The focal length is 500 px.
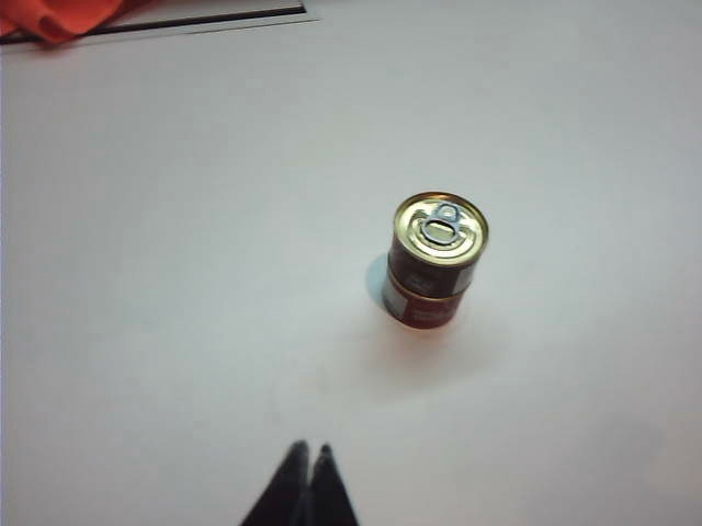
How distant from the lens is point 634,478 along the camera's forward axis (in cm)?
28.2

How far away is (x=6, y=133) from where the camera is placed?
407 millimetres

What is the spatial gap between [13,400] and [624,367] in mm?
369

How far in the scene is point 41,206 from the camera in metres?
0.366

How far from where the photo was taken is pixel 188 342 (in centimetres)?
31.1

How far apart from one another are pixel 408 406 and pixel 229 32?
425 mm

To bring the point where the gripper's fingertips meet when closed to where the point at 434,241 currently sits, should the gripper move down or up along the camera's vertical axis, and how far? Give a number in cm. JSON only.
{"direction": "up", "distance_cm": 5.1}

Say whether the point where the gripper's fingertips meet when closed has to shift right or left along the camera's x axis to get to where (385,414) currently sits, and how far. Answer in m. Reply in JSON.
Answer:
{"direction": "right", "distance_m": 0.024}

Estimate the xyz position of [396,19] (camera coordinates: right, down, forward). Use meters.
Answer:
(0.040, -0.274, 0.558)

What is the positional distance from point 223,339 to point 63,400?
93 millimetres

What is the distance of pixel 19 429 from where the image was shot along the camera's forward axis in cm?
27.3

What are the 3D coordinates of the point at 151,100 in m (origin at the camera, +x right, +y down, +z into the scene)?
(-0.185, -0.146, 0.445)

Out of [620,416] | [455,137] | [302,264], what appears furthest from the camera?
[455,137]

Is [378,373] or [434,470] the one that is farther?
[378,373]

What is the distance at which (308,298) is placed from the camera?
336 mm

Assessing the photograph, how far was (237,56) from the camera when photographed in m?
0.493

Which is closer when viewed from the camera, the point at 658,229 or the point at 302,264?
the point at 302,264

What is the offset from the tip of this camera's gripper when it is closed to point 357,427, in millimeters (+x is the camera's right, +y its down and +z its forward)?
(7, 56, 192)

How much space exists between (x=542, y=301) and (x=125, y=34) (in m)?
0.469

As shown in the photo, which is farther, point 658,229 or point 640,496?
point 658,229

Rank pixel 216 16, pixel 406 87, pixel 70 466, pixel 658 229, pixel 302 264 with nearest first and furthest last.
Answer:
pixel 70 466 → pixel 302 264 → pixel 658 229 → pixel 406 87 → pixel 216 16

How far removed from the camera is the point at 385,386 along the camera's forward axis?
303 millimetres

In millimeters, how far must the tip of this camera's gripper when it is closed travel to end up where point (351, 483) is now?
192

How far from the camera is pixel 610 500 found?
0.274 meters

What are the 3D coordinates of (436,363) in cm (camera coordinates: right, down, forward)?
(4.8, 6.3, 31.5)

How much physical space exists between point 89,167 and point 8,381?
178 millimetres

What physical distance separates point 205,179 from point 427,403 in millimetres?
241
